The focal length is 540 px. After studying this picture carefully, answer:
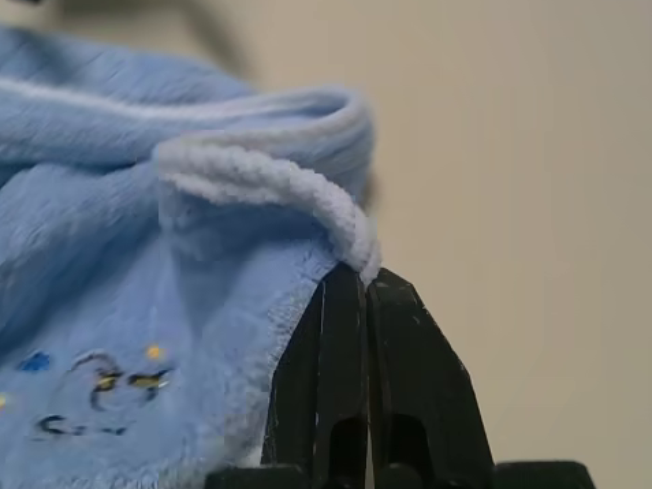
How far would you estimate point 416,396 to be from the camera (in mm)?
85

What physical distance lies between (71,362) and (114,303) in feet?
0.071

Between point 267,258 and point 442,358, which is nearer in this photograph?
point 442,358

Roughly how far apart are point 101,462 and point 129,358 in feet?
0.113

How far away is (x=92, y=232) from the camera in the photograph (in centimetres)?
16.3

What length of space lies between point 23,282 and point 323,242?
0.296 feet

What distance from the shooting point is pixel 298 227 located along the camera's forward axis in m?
0.130

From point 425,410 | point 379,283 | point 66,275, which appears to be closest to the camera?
point 425,410

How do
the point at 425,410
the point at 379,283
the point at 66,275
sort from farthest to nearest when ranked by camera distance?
the point at 66,275, the point at 379,283, the point at 425,410

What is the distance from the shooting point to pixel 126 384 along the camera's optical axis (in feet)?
0.480

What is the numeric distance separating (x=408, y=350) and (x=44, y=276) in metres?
0.115

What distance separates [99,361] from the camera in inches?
5.99

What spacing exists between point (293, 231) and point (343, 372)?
5.0 cm

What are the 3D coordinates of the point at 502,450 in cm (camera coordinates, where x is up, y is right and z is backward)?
(-7.1, 6.0, -18.7)

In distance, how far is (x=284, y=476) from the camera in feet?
0.213

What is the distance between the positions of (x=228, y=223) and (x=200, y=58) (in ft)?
0.555

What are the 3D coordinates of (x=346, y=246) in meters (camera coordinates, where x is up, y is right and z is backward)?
(-0.001, 0.005, -0.121)

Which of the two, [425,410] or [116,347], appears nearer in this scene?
[425,410]

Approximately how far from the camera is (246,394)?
12.1cm

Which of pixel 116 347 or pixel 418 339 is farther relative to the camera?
pixel 116 347

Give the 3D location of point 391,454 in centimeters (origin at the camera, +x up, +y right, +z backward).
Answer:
(-3.2, 1.0, -8.3)

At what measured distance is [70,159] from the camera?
17.1 cm

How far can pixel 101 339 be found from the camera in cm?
15.8
